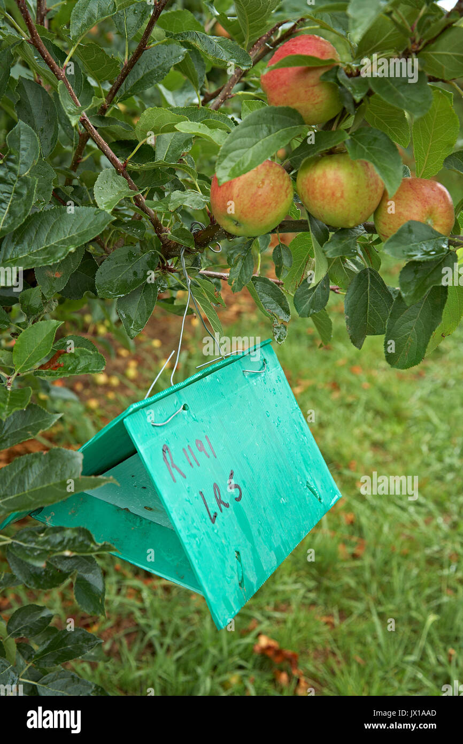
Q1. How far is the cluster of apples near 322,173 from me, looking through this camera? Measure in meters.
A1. Approximately 0.644 meters

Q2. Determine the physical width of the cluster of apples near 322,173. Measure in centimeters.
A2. Approximately 19.2 centimeters

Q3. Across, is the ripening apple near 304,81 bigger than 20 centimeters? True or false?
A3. False

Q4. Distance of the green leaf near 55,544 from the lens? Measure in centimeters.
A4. Approximately 62.3 centimeters

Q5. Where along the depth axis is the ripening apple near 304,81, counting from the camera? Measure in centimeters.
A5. Approximately 62.7 centimeters

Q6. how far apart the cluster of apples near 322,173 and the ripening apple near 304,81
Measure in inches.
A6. Approximately 2.8 inches

